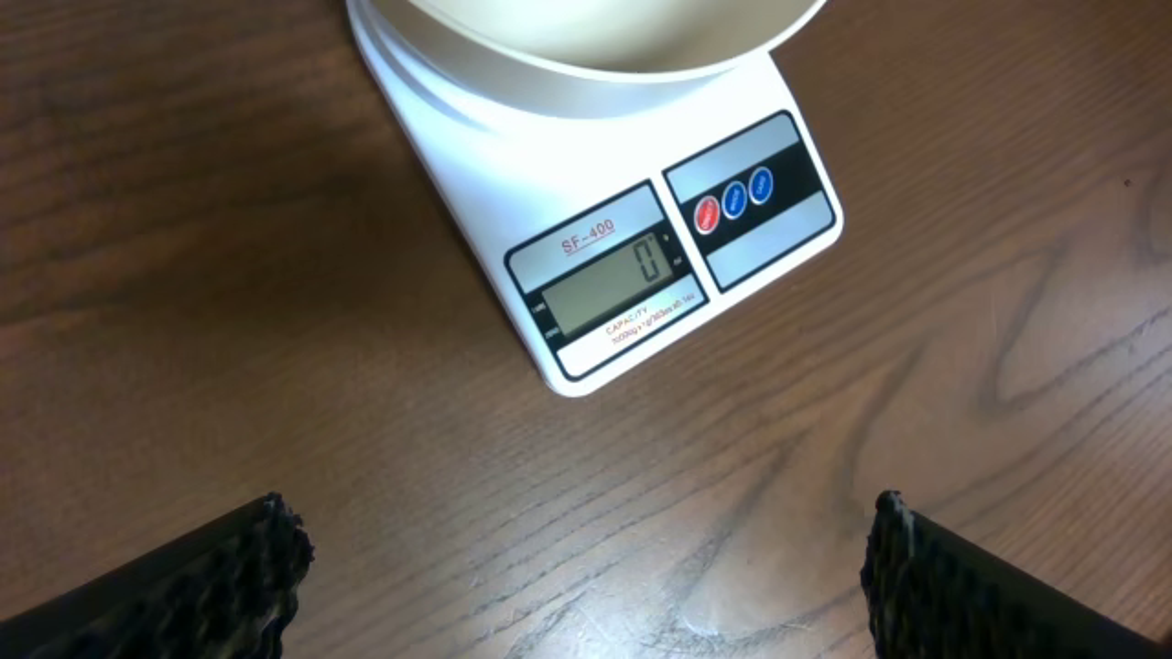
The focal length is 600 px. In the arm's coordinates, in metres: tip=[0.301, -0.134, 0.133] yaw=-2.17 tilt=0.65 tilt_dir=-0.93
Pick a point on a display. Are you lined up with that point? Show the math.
Display: at (632, 268)
Going straight down, the gripper lands at: (502, 470)
Error right in the image ~ 0.046 m
Error up in the image ~ 0.078 m
Image right, in the arm's axes = (cos(yaw), sin(yaw)) = (cos(-2.17), sin(-2.17)) = (-0.564, -0.826)
Image up, in the arm's axes = (-sin(yaw), cos(yaw)) = (0.826, -0.564)
Move = error right * image right + error up * image up = 0.046 * (-0.564, -0.826) + 0.078 * (0.826, -0.564) = (0.038, -0.082) m
Goal = tip + move = (0.301, -0.134) + (0.038, -0.082) = (0.339, -0.216) m
Length of the move = sqrt(0.038**2 + (-0.082)**2) = 0.090 m
Lined up (within 0.02 m)? 0.090 >= 0.02, so no
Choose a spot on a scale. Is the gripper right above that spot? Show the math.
Scale: at (636, 216)
Going straight down, the gripper lands at: (502, 470)
Error right in the image ~ 0.047 m
Error up in the image ~ 0.098 m
Image right, in the arm's axes = (cos(yaw), sin(yaw)) = (cos(-2.17), sin(-2.17)) = (-0.564, -0.826)
Image up, in the arm's axes = (-sin(yaw), cos(yaw)) = (0.826, -0.564)
Move = error right * image right + error up * image up = 0.047 * (-0.564, -0.826) + 0.098 * (0.826, -0.564) = (0.054, -0.094) m
Goal = tip + move = (0.301, -0.134) + (0.054, -0.094) = (0.355, -0.228) m
Length of the move = sqrt(0.054**2 + (-0.094)**2) = 0.108 m
Lined up (within 0.02 m)? 0.108 >= 0.02, so no
